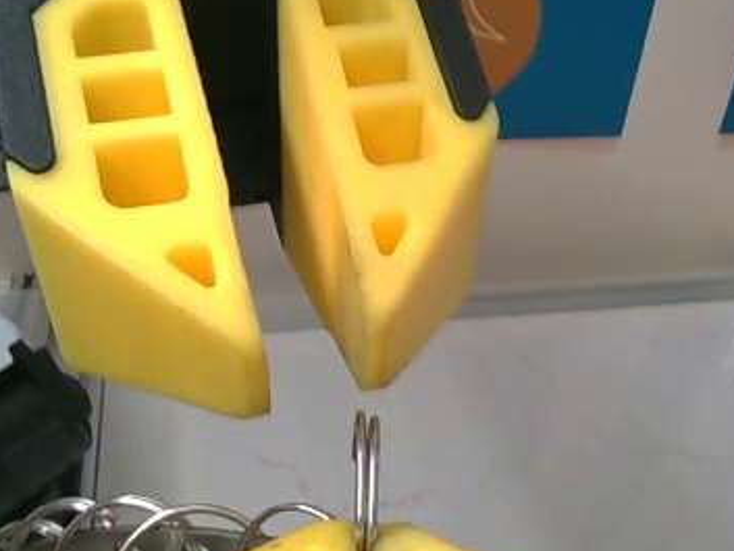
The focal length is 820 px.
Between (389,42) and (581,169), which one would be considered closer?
(389,42)

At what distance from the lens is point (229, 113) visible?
0.513 feet

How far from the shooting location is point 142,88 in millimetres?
107

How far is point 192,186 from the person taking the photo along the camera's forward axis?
0.325ft

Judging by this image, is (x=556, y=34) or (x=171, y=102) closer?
(x=171, y=102)

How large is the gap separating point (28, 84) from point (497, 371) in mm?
620

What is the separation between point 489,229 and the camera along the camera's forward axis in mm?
833

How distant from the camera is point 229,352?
9.1 centimetres

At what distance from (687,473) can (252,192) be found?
541 mm

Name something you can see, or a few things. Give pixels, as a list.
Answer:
- keyring [367, 470]

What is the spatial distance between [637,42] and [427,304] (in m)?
0.719

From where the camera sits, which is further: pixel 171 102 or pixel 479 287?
pixel 479 287

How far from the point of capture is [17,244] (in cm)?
73.3

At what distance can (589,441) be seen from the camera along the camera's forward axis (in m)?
0.630

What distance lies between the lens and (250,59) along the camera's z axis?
151mm

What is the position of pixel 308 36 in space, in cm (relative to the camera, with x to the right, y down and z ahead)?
(-0.8, -3.3, 11.3)

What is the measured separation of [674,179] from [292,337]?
0.436 meters

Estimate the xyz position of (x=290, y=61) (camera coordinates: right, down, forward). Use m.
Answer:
(-0.012, -0.032, 0.123)
